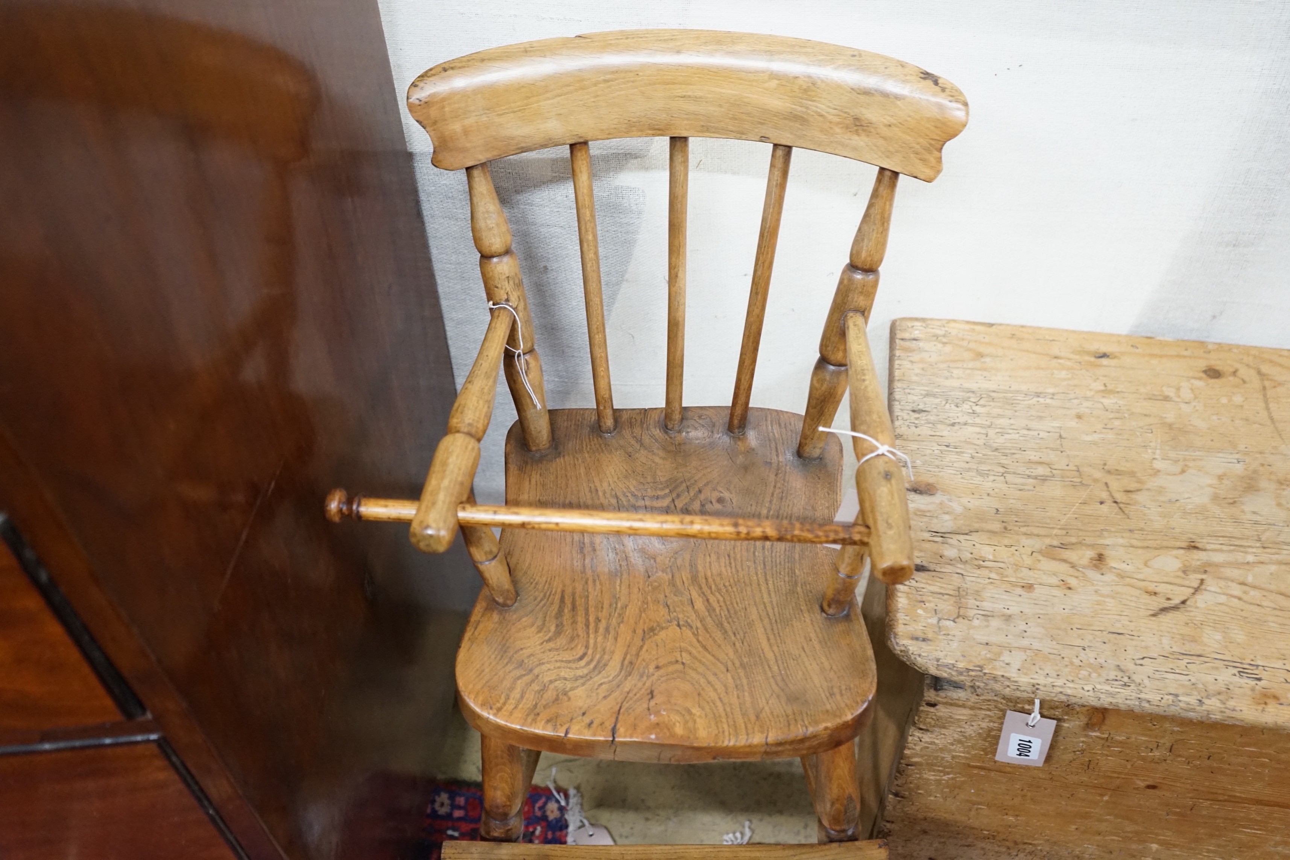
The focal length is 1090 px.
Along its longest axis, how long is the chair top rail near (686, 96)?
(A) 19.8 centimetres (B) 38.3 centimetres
(B)

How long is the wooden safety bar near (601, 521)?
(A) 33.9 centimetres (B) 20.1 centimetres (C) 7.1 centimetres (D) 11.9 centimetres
(A)

